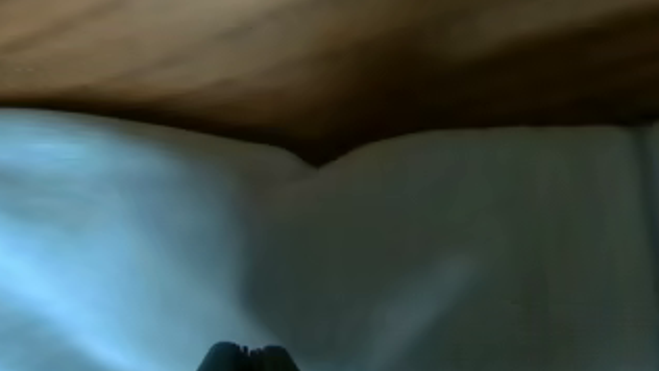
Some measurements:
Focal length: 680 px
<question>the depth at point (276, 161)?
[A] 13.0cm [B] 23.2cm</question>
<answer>[A] 13.0cm</answer>
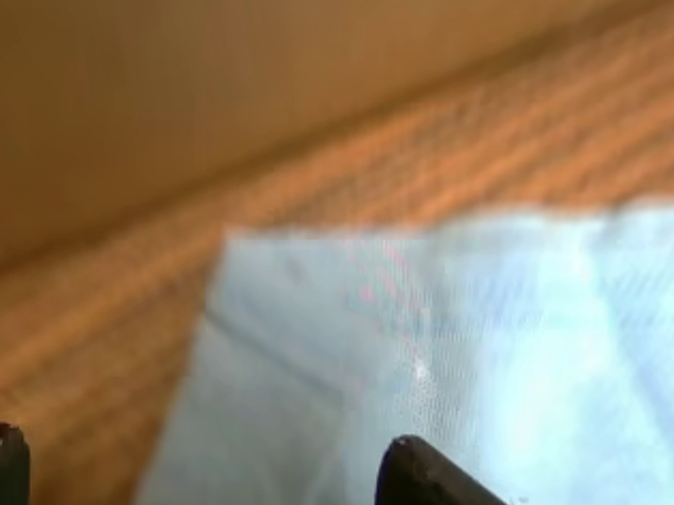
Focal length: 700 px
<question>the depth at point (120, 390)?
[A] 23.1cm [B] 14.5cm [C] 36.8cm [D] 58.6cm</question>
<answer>[B] 14.5cm</answer>
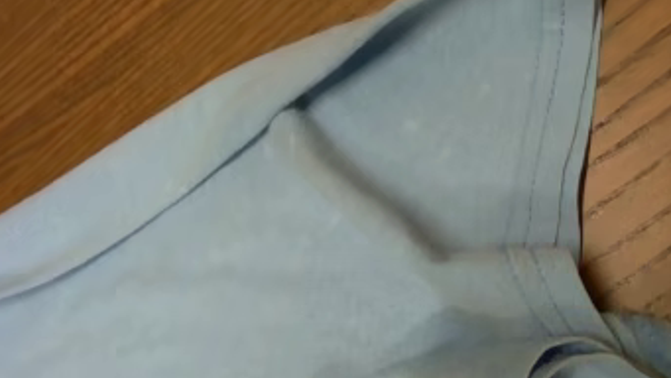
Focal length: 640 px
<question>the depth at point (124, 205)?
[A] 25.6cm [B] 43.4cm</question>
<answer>[A] 25.6cm</answer>
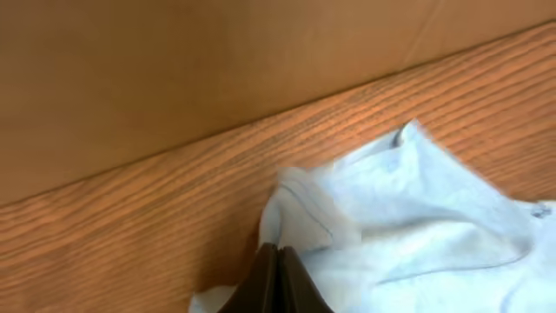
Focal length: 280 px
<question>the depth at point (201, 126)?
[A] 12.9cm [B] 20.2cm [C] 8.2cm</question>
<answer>[B] 20.2cm</answer>
